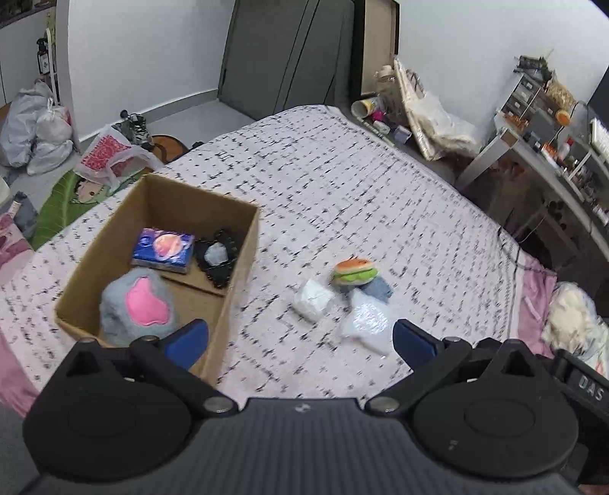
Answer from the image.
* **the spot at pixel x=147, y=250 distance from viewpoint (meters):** 0.309
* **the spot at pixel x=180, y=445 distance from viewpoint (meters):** 0.044
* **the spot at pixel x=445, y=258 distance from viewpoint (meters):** 0.476
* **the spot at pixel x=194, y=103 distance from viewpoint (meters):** 1.399
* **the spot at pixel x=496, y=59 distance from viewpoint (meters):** 0.669
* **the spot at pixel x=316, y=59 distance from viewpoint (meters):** 1.095
